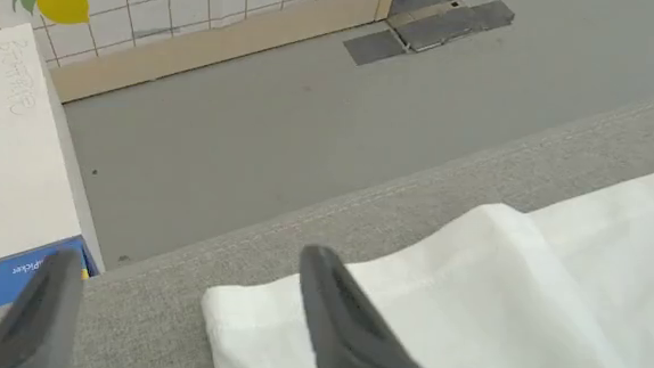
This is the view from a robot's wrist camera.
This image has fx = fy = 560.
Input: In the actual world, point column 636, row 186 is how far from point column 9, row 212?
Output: about 17.7 inches
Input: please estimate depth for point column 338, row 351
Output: about 3.8 inches
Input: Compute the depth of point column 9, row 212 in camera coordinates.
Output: about 18.1 inches
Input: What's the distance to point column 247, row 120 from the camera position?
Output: about 29.6 inches
